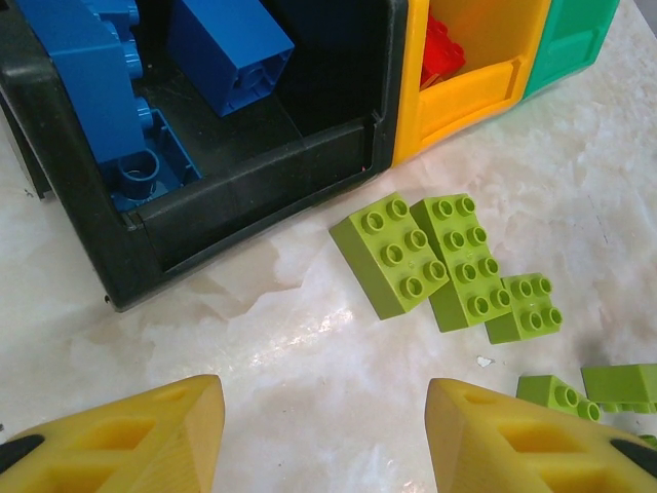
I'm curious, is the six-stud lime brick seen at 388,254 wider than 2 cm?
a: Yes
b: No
a
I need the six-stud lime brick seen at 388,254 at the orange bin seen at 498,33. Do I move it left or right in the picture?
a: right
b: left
a
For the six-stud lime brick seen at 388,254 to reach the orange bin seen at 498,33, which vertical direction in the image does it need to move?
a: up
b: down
a
